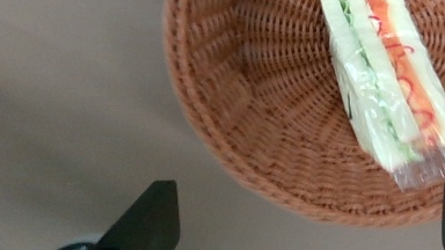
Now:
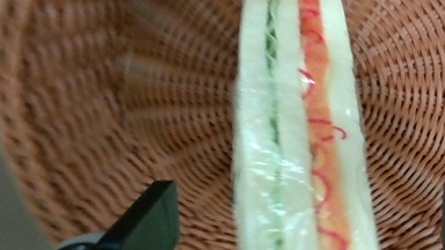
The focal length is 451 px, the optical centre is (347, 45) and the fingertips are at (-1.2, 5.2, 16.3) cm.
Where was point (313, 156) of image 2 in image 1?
[395, 68]
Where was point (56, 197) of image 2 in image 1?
[233, 150]
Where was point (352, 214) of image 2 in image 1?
[432, 96]
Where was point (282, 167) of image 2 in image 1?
[377, 78]
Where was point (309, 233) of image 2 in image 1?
[407, 113]
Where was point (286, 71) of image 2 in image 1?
[361, 19]
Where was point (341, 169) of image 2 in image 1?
[416, 71]
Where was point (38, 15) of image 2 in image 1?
[189, 32]
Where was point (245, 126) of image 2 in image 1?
[345, 62]
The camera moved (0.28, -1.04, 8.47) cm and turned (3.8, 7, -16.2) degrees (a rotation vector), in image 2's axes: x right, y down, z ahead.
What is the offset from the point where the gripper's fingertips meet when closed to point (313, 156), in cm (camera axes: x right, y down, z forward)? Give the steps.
Same point in image 1: (395, 68)
Lens distortion: small
Without the rotation = (395, 68) rotated by (-3.8, -7, 16.2) degrees = (328, 102)
Disparity in y = 102 - 156 = -54 px
Pixels from centre = 102 - 45 = 57 px
Depth = (focal length * move down - pixels from centre * move ahead) / disparity = (451 * (-1.04) - 57 * 8.47) / (-54) = (-469.04 - 482.79) / (-54) = -951.83 / (-54) = 17.6 cm
Right of the camera = (x - centre x) * depth / focal length = (313 - 347) * 17.6 / 451 = -1.3 cm
Down from the camera = (y - centre y) * depth / focal length = (156 - 45) * 17.6 / 451 = 4.3 cm
From the fingertips = (right, down, depth) - fingertips = (-1.3, 4.3, 17.6) - (-1.2, 5.2, 16.3) = (-0.1, -0.9, 1.3) cm
Between the fingers? maybe
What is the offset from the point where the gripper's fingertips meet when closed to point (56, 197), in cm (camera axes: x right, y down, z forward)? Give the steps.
Same point in image 1: (233, 150)
Lens distortion: small
Without the rotation = (233, 150) rotated by (-3.8, -7, 16.2) degrees = (139, 141)
Disparity in x = 139 - 56 = 83 px
Pixels from centre = 139 - 347 = -208 px
Depth = (focal length * move right - pixels from centre * move ahead) / disparity = (451 * 0.28 - (-208) * 8.47) / 83 = (126.28 - (-1761.76)) / 83 = 1888.04 / 83 = 22.7 cm
Right of the camera ~ -14.8 cm
Down from the camera ~ 7.8 cm
From the fingertips = (right, down, depth) - fingertips = (-14.8, 7.8, 22.7) - (-1.2, 5.2, 16.3) = (-13.6, 2.6, 6.4) cm
Between the fingers? no
